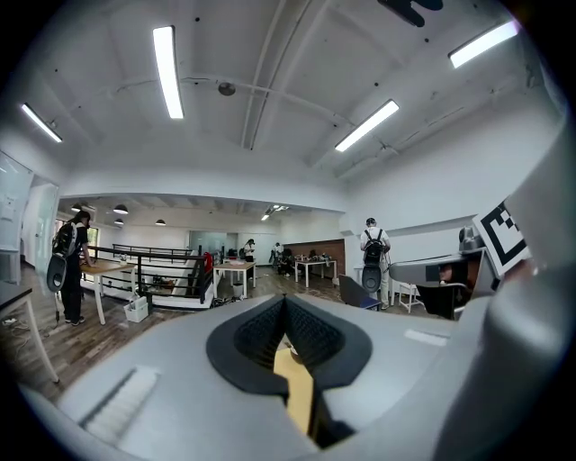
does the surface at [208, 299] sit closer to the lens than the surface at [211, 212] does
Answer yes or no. yes
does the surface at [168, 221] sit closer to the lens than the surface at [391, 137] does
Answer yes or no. no
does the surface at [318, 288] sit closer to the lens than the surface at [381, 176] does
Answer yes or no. no
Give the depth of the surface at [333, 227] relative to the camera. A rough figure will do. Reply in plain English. I'd say 4.7m.
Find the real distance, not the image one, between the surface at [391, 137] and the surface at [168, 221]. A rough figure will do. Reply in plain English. Close to 8.1m.
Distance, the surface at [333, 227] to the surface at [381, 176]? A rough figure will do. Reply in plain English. About 2.3m, straight-line.
